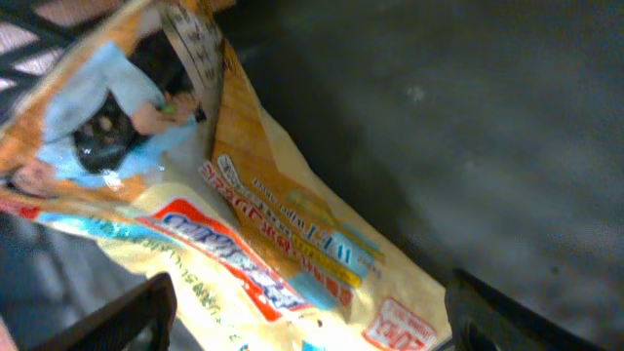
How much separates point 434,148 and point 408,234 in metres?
0.05

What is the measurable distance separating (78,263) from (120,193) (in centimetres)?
11.7

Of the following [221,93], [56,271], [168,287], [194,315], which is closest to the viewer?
[168,287]

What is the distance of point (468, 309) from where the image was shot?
8.3 cm

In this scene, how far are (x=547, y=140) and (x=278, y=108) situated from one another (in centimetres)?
14.2

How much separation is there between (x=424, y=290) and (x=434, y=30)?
132 millimetres

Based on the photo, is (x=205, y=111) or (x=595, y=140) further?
(x=595, y=140)

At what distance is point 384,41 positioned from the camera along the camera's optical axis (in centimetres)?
16.1

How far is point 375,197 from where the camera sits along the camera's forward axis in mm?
173

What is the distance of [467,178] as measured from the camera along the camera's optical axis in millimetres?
169

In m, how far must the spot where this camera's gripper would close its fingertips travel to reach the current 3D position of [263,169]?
0.05

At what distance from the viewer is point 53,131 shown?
0.10 m

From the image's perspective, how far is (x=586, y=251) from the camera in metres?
0.17

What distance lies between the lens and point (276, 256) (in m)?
0.12

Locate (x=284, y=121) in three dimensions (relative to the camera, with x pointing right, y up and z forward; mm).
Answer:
(-15, 29, 170)

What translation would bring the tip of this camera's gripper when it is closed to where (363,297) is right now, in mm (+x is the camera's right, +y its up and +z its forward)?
(24, -22, 50)

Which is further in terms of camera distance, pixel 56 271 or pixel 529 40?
pixel 56 271

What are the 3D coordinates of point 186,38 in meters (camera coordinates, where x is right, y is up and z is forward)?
(-0.041, 0.045, 0.102)

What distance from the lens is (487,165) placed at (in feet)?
0.55

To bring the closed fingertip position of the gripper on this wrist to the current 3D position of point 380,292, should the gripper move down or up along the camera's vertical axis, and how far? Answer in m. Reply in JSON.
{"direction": "down", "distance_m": 0.021}

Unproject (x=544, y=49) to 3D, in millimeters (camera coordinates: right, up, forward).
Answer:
(116, 63, 156)

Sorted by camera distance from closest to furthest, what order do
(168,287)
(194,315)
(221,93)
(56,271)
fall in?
(168,287), (221,93), (194,315), (56,271)

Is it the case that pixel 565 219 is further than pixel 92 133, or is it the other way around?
pixel 565 219

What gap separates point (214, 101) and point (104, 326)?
0.244 feet

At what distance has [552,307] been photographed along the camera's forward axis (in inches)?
6.97

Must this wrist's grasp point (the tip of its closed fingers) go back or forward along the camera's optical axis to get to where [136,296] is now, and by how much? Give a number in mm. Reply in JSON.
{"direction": "back", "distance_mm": 19}

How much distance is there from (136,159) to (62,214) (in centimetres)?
4.9
